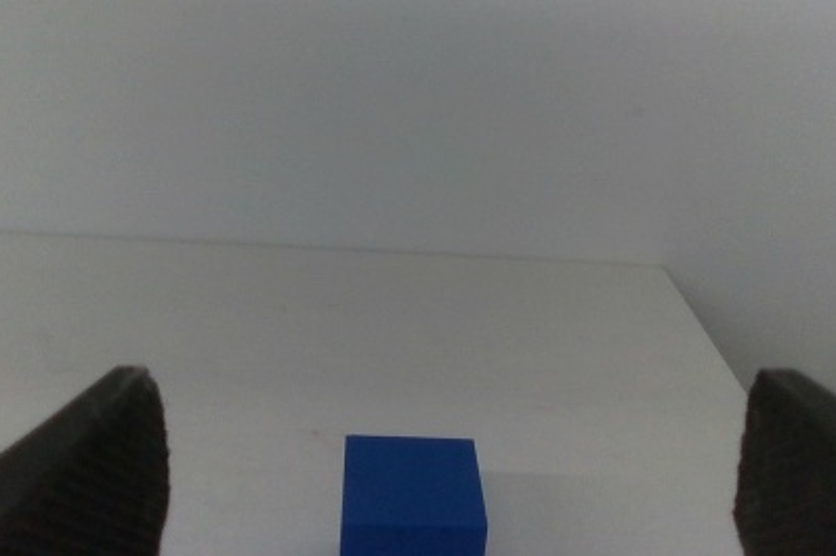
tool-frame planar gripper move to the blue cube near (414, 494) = Left by 0.005 m, down by 0.153 m.
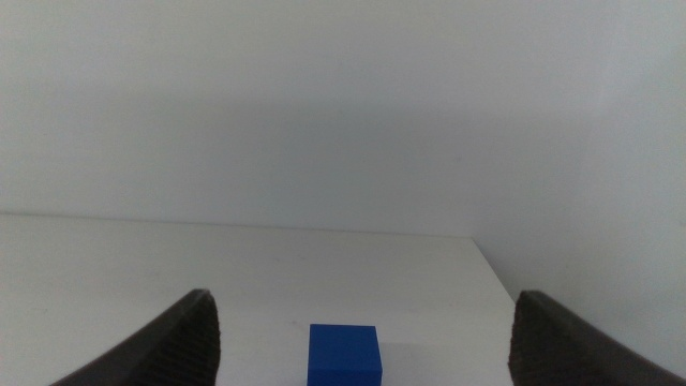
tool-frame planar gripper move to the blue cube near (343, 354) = Left by 0.007 m, down by 0.153 m.
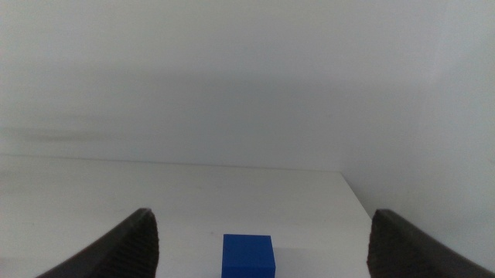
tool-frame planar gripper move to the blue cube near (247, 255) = Left by 0.007 m, down by 0.153 m.
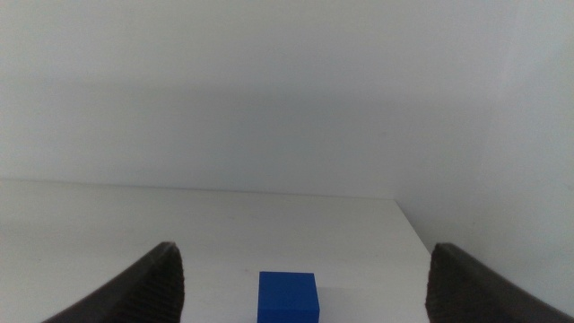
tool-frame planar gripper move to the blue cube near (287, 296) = Left by 0.007 m, down by 0.153 m.
